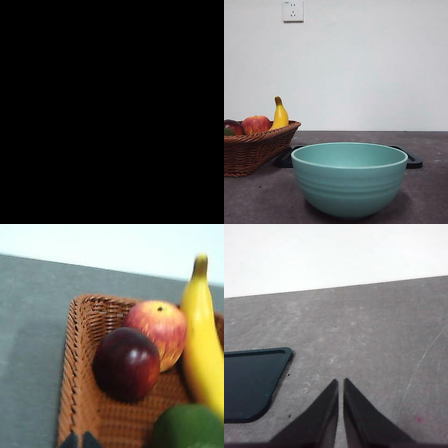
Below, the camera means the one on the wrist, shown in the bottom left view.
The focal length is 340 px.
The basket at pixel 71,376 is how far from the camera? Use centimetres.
About 25.8 centimetres from the camera.
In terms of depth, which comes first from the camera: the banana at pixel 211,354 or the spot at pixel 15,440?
The spot at pixel 15,440 is in front.
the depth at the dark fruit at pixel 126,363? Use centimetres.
Maybe 30.0 centimetres.
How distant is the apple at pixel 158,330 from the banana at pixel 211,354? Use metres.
Around 0.059 metres, point to point.
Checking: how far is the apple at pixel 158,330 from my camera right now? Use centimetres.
Somewhere near 34.5 centimetres.
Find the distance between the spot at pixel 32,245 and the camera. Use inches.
Depth: 27.5 inches.
